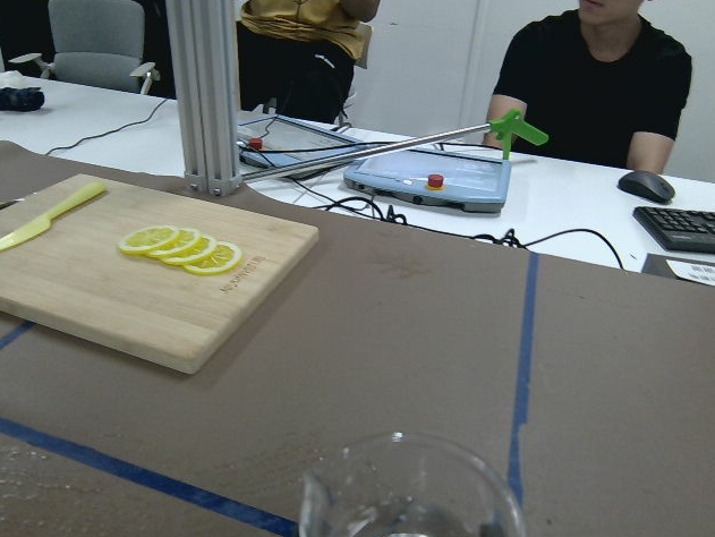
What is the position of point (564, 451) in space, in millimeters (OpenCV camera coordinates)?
(140, 124, 355)

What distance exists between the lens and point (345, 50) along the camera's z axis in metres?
1.619

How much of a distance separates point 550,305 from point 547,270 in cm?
6.9

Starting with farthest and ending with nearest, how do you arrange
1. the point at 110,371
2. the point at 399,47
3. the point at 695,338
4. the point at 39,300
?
1. the point at 399,47
2. the point at 695,338
3. the point at 39,300
4. the point at 110,371

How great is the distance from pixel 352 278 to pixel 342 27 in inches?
52.09

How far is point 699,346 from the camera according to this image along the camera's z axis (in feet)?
1.523

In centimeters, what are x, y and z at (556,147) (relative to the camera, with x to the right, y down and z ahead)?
(50.1, -30.3, 131.5)

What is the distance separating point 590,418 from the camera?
383mm

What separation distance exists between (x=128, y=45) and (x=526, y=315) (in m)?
2.558

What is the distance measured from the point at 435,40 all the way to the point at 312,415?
7.386 feet

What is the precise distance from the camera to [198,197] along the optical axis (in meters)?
0.646

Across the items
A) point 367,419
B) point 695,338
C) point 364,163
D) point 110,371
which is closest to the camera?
point 367,419

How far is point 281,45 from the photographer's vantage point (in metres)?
1.594

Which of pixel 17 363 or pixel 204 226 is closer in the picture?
pixel 17 363

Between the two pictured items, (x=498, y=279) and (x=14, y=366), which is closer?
(x=14, y=366)

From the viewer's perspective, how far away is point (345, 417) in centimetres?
36.9

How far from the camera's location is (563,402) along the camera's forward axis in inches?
15.53

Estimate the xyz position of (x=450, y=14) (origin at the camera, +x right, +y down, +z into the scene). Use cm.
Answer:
(39.6, -108.6, 223.0)

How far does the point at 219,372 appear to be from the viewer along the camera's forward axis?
39.9 centimetres

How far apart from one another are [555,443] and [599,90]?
1.123 meters

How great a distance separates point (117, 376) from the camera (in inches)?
15.25

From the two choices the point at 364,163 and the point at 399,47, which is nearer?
the point at 364,163

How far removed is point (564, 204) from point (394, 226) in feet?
1.609
